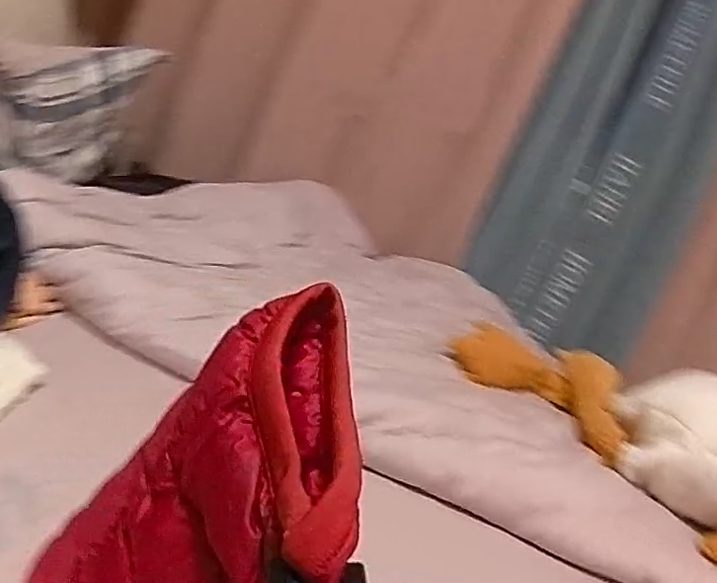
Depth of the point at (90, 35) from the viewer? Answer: roughly 55.8 in
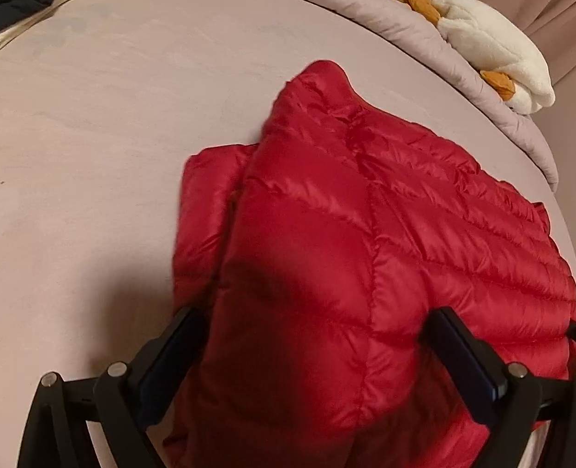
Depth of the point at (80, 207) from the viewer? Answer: roughly 5.4 in
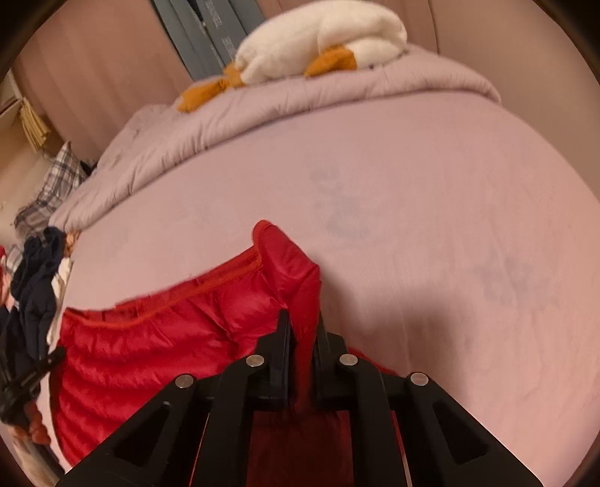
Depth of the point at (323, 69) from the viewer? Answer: roughly 15.9 in
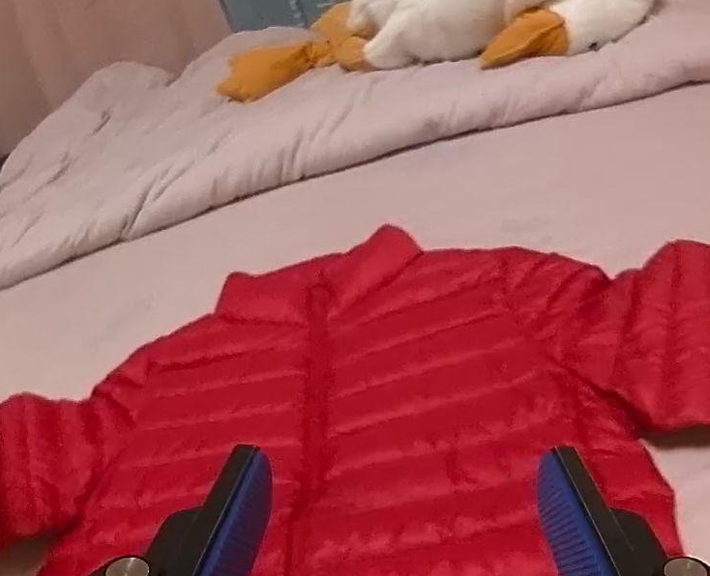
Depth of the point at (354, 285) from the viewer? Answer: roughly 19.9 in
